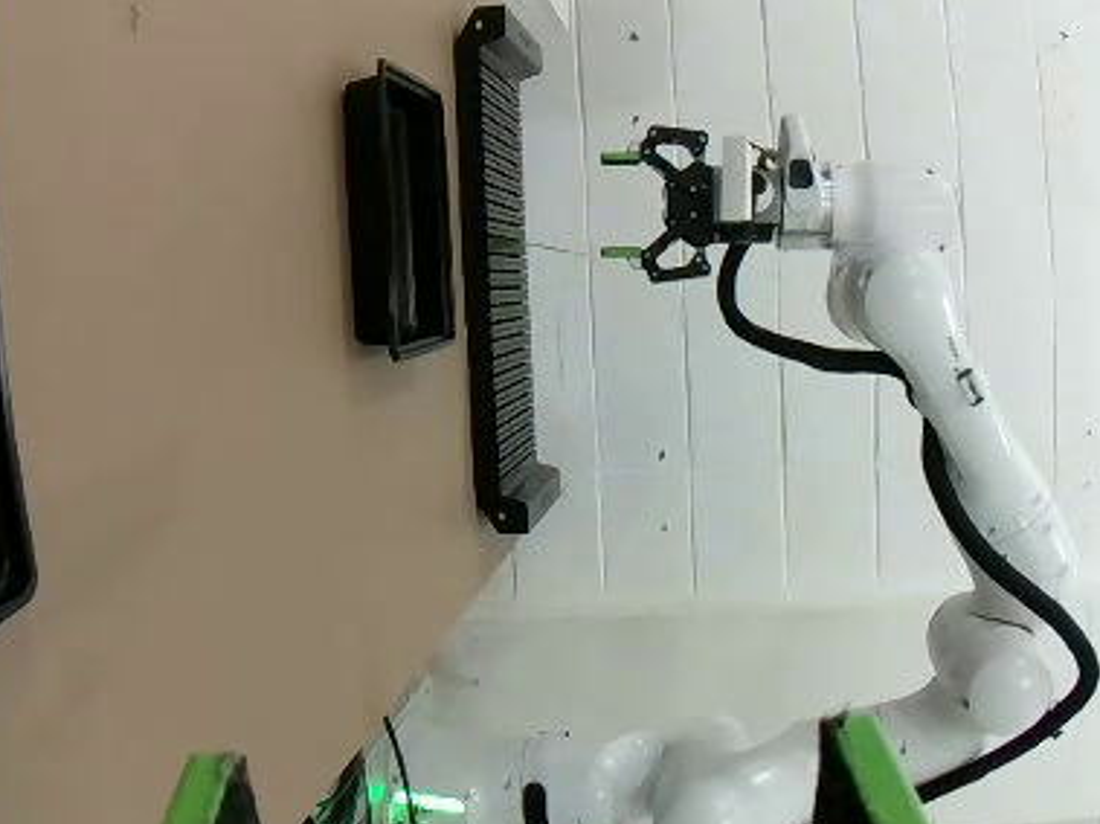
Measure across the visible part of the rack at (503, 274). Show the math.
Actual size ≈ 47.3 cm
Edge pixels: (491, 6), (518, 534)
Size in pixels = √((518 - 491)² + (534 - 6)²) = 529 px
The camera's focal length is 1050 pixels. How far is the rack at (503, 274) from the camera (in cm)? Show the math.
Depth = focal length × actual size / size in pixels = 1050 × 47.3 / 529 = 93.9 cm
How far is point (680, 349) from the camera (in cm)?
206.8
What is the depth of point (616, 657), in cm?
214.8
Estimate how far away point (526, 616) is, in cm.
217.9
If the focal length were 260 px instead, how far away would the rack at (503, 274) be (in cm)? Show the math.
Depth = focal length × actual size / size in pixels = 260 × 47.3 / 529 = 23.2 cm
